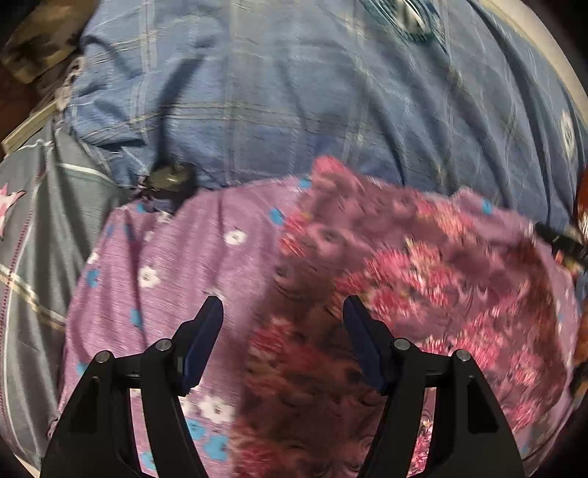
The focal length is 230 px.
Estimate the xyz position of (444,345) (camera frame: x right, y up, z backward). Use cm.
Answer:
(12.4, -8.0, -12.8)

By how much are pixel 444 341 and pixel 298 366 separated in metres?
0.11

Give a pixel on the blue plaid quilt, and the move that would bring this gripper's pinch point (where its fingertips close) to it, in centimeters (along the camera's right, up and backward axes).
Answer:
(276, 92), offset (-0.7, 20.1, -8.6)

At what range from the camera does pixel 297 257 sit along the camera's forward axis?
168mm

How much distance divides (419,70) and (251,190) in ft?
0.89

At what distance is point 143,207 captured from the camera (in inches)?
9.64

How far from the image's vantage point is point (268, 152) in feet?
0.85

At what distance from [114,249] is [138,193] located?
0.11 meters

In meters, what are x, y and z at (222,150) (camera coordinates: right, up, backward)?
(-0.074, 0.111, -0.258)

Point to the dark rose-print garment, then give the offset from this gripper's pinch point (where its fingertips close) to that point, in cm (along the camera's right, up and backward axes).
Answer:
(423,279), offset (12.8, -0.1, -4.6)

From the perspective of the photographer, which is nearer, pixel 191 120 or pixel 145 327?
pixel 145 327

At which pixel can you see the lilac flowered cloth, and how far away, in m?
(176, 265), 0.204 m

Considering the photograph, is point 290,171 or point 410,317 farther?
point 290,171

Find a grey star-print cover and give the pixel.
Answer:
(33, 228)

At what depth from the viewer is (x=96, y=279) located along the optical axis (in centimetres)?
16.8

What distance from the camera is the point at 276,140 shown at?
0.819 ft

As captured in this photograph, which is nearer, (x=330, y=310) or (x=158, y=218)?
(x=330, y=310)

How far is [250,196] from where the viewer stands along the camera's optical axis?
27.1 centimetres

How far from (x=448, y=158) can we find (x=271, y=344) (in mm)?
313

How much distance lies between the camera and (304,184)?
0.27 m

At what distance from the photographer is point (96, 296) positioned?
15.9 cm
